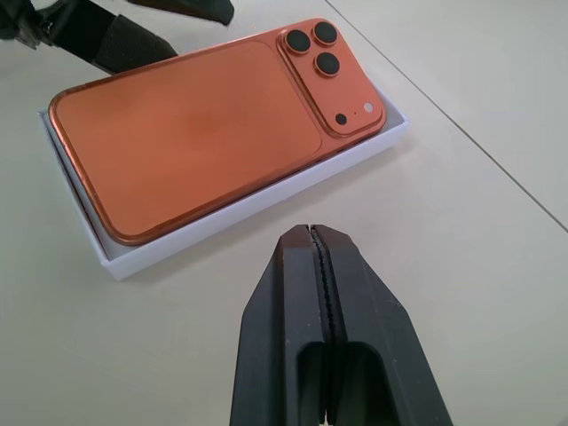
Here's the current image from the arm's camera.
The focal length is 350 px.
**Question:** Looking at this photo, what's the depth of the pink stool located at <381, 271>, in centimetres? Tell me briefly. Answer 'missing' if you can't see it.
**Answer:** missing

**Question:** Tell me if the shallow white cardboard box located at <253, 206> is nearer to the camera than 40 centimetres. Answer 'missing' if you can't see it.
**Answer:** yes

